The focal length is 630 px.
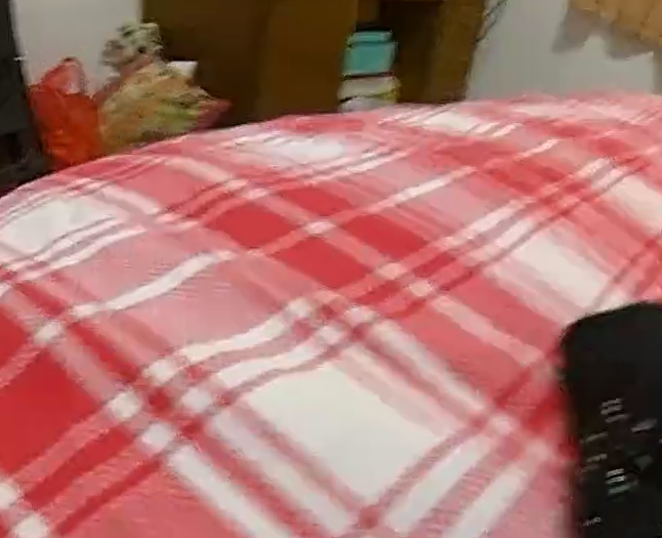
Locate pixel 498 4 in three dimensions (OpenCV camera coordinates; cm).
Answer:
(62.7, -107.9, 226.8)

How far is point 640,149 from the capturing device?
0.51 m

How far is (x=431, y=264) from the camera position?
0.25m

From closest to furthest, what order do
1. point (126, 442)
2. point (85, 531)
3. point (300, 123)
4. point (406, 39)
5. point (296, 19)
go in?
point (85, 531) → point (126, 442) → point (300, 123) → point (296, 19) → point (406, 39)

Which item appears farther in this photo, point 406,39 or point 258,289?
point 406,39

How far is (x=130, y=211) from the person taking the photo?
252 millimetres

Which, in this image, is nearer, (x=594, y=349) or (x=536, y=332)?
(x=594, y=349)

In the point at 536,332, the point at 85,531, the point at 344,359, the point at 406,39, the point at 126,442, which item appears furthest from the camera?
the point at 406,39

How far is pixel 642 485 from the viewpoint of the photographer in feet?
0.46

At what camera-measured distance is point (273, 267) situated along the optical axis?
22.4 centimetres

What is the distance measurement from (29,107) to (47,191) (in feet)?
4.33

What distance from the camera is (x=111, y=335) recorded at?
0.18m

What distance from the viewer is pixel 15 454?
139 mm

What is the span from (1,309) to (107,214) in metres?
0.07

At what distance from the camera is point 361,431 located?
0.16 m

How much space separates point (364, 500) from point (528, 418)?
0.07 m

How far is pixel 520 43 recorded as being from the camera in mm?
2266

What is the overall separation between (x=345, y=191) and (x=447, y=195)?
55 millimetres

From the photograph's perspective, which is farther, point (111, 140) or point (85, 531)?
point (111, 140)

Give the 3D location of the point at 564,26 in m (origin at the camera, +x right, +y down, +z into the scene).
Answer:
(0.837, -0.963, 2.132)

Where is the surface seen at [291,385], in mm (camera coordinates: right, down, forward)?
(-11, 32, 172)

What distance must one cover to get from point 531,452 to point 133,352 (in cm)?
11.9

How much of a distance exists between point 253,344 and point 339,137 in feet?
0.76
